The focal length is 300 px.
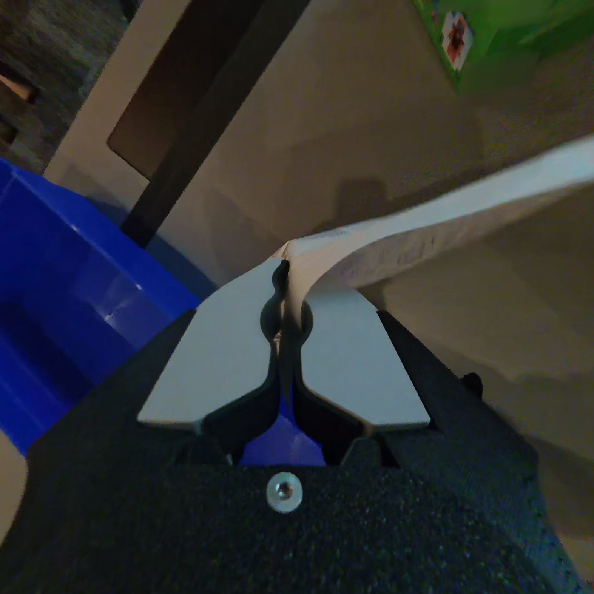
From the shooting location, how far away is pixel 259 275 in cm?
11.3

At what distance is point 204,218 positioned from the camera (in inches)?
14.12

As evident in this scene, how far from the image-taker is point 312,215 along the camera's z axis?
0.33 m

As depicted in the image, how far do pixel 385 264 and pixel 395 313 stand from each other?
208 mm

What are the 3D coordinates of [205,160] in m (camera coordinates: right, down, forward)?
(-0.110, -0.166, 0.354)

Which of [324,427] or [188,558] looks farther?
[324,427]

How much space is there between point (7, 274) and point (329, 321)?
1.590 ft

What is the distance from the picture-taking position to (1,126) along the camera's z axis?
1.30 meters

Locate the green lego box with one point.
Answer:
[496, 19]

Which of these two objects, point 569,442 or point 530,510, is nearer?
point 530,510

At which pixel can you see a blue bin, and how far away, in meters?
(25,273), 0.401 meters

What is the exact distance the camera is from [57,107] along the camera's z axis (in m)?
1.24

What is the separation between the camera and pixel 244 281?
0.356ft

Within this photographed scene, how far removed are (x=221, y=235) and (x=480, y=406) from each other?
1.077 ft

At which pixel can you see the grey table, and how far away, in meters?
[320,116], 0.324 meters

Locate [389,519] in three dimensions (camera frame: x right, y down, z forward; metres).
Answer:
(0.014, 0.034, 0.049)

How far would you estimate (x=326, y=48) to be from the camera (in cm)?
31.8

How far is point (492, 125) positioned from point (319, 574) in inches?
14.55

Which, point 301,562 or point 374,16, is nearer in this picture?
point 301,562

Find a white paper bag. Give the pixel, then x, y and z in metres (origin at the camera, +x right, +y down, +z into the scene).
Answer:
[476,219], at (0.067, -0.030, 0.115)

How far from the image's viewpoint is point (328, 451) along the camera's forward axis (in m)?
0.08
